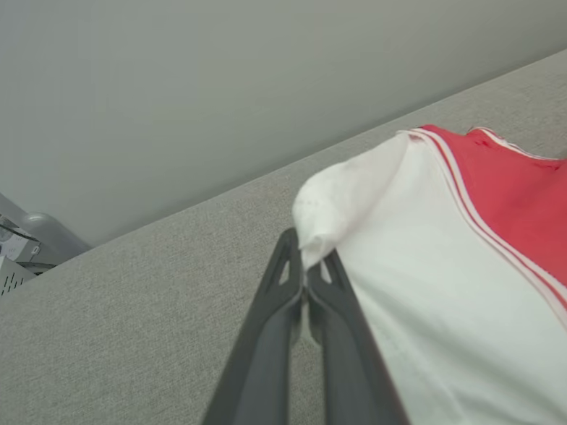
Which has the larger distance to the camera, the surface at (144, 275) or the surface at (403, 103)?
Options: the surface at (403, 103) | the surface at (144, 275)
the surface at (403, 103)
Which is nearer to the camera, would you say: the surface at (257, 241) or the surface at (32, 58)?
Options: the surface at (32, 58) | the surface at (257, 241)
the surface at (257, 241)
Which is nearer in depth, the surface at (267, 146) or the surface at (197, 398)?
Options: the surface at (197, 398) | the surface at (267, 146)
the surface at (197, 398)
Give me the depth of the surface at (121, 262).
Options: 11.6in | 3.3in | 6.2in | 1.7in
11.6in
